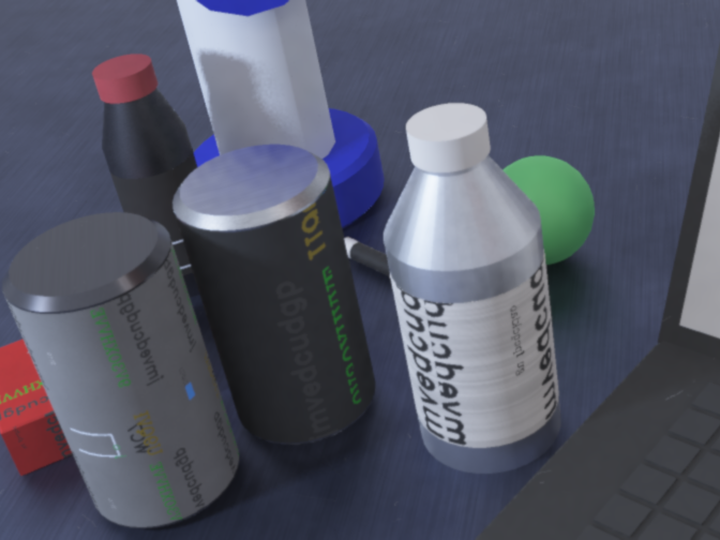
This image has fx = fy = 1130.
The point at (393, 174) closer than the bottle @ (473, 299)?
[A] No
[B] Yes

[A] No

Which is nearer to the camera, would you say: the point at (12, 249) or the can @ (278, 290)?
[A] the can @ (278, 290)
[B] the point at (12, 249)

[A] the can @ (278, 290)

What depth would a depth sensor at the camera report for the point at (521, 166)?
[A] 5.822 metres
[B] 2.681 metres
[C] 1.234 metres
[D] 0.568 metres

[D] 0.568 metres

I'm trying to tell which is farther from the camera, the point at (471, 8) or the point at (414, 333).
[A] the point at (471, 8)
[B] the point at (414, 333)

[A] the point at (471, 8)

